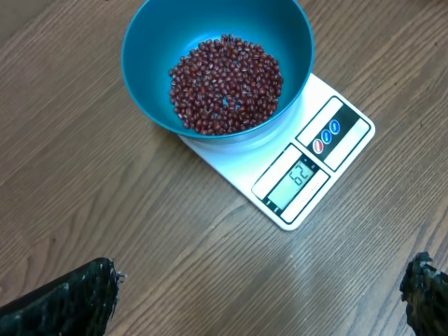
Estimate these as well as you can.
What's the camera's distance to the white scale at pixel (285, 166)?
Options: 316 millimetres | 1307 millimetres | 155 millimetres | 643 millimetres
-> 316 millimetres
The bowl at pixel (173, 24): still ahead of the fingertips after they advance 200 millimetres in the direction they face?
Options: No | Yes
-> Yes
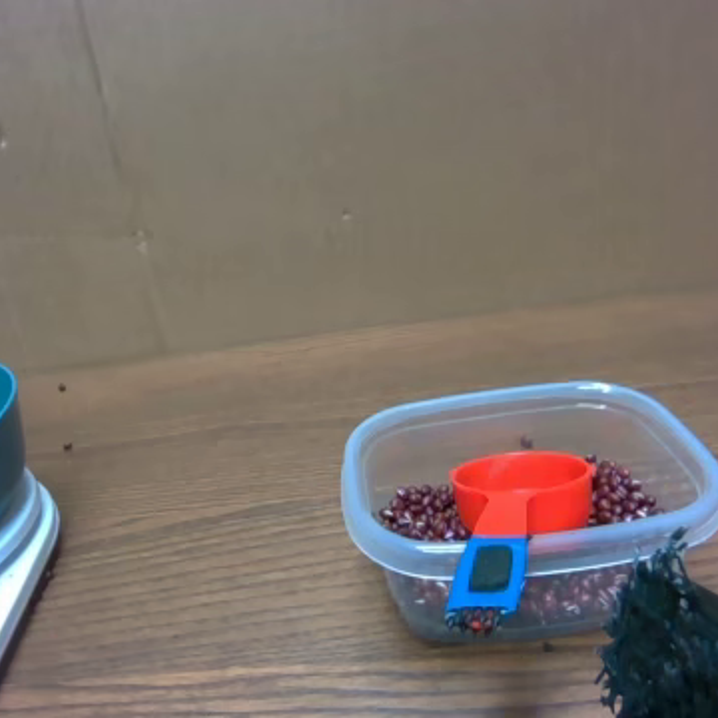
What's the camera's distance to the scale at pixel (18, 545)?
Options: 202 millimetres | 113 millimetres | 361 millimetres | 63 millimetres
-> 361 millimetres
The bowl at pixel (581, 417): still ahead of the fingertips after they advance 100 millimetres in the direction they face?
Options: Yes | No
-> Yes
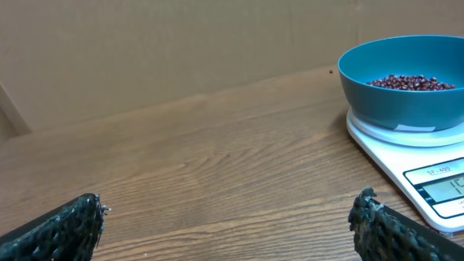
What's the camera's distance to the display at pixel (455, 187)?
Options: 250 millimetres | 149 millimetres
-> 250 millimetres
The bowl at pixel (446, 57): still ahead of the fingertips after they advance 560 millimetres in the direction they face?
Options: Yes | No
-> No
